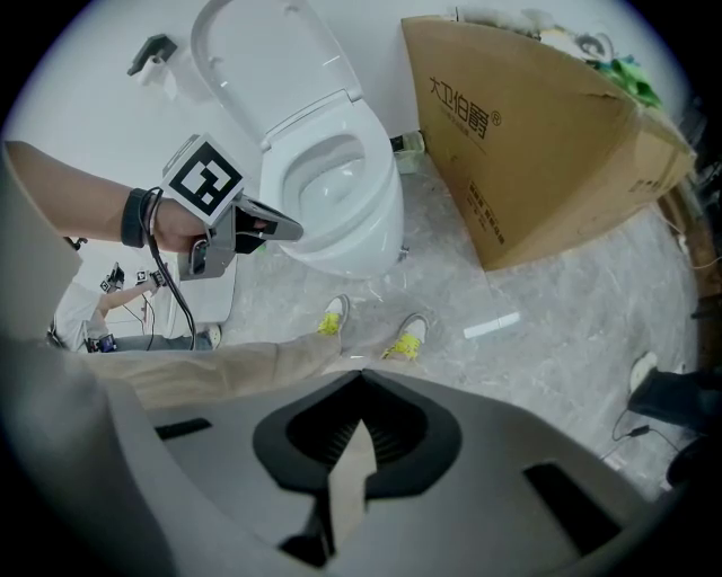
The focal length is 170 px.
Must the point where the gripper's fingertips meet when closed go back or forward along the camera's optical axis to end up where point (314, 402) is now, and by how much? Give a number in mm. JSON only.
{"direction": "back", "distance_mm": 41}

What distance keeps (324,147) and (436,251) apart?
21.80 inches

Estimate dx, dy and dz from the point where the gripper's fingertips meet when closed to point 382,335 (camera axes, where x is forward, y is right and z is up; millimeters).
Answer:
(552, 90, -144)

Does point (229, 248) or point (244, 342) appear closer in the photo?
point (229, 248)

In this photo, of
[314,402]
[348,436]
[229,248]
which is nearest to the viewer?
[314,402]

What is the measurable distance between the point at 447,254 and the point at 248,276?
1133 millimetres

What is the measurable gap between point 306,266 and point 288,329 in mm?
335

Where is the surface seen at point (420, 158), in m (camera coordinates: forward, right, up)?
(0.731, 0.300, 0.662)

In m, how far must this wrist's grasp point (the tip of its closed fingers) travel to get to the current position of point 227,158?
0.222

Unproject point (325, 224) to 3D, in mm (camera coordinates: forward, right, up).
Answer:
(266, -60, 101)

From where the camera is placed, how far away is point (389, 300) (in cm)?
67.6

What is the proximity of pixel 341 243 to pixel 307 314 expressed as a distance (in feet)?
1.899

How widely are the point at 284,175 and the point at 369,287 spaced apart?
0.516 metres

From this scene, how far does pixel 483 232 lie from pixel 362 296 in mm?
521

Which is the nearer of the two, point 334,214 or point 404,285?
point 334,214

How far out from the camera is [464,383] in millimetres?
523

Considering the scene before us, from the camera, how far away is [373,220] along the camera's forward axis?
288 millimetres

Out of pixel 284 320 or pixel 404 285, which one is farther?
pixel 284 320

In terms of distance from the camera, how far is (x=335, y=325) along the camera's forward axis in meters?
0.657

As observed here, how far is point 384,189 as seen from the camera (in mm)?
282

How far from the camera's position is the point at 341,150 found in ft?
1.482

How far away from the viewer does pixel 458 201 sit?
1.983 ft

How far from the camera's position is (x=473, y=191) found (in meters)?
0.461

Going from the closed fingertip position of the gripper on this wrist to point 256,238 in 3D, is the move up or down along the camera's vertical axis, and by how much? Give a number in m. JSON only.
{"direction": "up", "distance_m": 0.120}

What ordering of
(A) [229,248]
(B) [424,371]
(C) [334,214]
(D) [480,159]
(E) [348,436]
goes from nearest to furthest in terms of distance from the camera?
1. (E) [348,436]
2. (A) [229,248]
3. (C) [334,214]
4. (D) [480,159]
5. (B) [424,371]

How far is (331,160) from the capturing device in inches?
19.21

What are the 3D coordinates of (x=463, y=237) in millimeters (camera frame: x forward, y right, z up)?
(622, 414, 201)
